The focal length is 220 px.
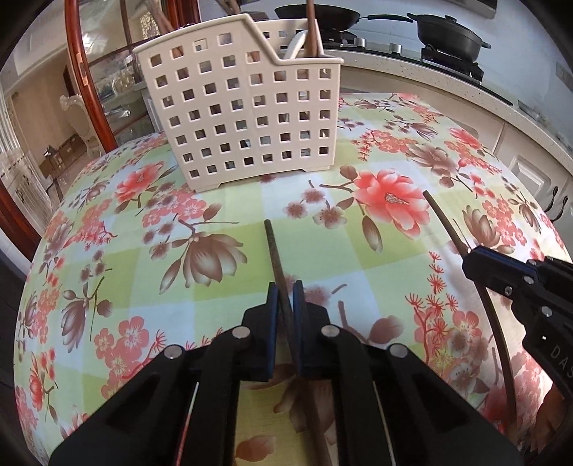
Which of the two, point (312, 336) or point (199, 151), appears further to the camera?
point (199, 151)

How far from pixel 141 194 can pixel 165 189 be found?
0.04 m

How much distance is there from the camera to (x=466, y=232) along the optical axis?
0.488ft

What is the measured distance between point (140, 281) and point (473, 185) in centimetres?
35.3

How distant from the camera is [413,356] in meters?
0.06

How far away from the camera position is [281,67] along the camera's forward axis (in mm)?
123

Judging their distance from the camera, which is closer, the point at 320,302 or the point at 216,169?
the point at 320,302

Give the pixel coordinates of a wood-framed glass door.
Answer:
(86, 72)

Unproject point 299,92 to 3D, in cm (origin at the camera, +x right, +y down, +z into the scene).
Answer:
(1.1, -11.0, 14.4)

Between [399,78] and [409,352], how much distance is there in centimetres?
54.0

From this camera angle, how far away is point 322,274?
0.14 meters

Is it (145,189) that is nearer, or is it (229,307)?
(229,307)

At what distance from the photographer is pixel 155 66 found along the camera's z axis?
3.92 inches

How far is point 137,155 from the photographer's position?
289 millimetres

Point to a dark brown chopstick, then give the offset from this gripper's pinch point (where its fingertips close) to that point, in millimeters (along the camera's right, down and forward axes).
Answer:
[273,248], offset (-8, -26, 22)

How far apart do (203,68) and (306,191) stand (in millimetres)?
133

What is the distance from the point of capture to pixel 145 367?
0.181 ft

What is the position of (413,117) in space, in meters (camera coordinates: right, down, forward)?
(0.231, -0.213, 0.308)

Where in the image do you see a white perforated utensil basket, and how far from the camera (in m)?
[248, 118], 0.152 m

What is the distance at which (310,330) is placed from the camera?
0.272ft
